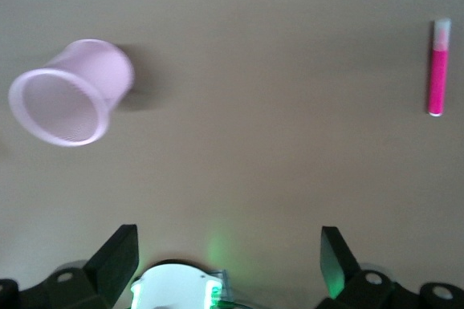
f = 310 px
Work out how the tool tip must move in its own frame to touch the pink cup at <68, 92>.
[A] 21.7 centimetres right, 8.6 centimetres down, 23.3 centimetres forward
[B] 21.7 centimetres left, 8.6 centimetres up, 23.3 centimetres forward
[C] 21.7 centimetres left, 8.6 centimetres down, 23.3 centimetres forward
[D] 21.7 centimetres right, 8.6 centimetres up, 23.3 centimetres forward
=> B
